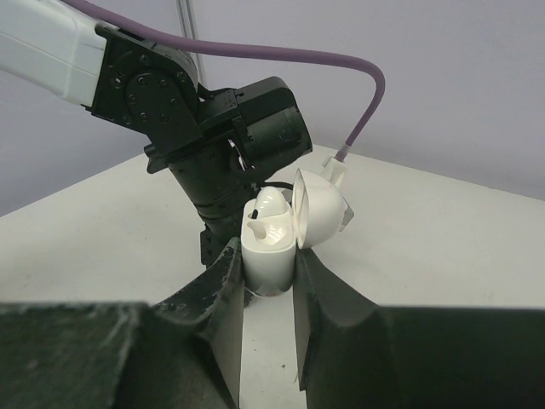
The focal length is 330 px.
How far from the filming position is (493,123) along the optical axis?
544 mm

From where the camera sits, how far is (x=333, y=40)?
646mm

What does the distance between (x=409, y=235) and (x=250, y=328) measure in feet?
0.874

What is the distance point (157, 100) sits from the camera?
227 mm

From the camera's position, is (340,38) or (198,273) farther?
(340,38)

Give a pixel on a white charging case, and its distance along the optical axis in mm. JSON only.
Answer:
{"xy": [269, 252], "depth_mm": 114}

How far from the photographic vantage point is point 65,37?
0.664 feet

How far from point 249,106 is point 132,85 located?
8.5cm

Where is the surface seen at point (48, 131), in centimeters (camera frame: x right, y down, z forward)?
(-47.9, -16.0, 69.8)

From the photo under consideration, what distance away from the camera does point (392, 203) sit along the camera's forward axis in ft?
1.810

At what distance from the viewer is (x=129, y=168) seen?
0.736m

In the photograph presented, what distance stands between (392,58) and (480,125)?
192 mm

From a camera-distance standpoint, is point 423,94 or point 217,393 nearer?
point 217,393

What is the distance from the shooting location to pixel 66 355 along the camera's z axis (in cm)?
3.1

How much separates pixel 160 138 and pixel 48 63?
0.080 meters

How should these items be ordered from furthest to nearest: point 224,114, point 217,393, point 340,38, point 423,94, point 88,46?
point 340,38
point 423,94
point 224,114
point 88,46
point 217,393

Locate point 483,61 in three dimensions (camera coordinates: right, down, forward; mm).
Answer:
(327, -227, 512)

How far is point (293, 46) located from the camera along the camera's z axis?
2.321 ft
